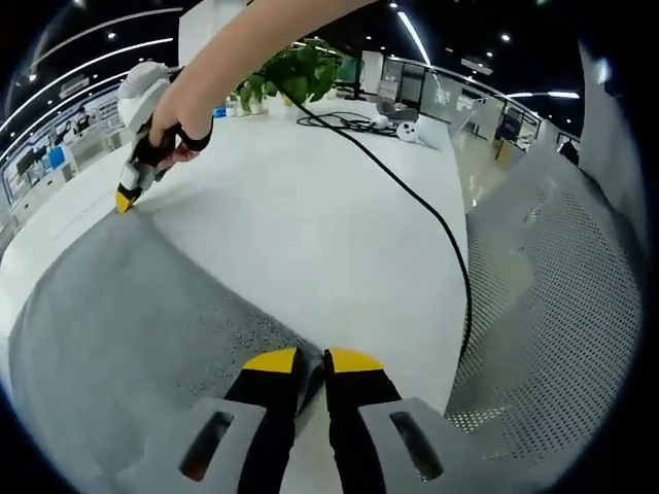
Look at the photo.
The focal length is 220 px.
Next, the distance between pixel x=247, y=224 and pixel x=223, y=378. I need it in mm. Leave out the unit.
147
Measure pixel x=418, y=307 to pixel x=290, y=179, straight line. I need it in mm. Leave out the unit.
221
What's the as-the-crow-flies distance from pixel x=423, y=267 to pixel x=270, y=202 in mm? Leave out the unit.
175
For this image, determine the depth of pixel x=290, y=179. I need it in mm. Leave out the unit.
280
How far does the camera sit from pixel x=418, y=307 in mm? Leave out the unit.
151
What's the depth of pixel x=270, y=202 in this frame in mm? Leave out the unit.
238
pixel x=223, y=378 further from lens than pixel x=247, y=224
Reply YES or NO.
NO
